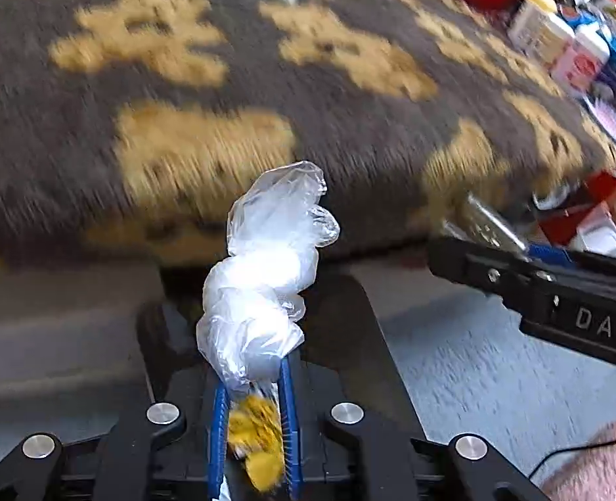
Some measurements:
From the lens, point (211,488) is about 6.2 cm away.
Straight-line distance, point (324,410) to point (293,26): 26.0 cm.
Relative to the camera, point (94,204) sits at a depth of 14.3 cm.
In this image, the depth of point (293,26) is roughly 25.6 cm.
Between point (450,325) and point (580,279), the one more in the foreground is point (580,279).
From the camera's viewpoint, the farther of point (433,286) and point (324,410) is point (433,286).
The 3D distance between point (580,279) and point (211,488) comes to 11.7 cm.
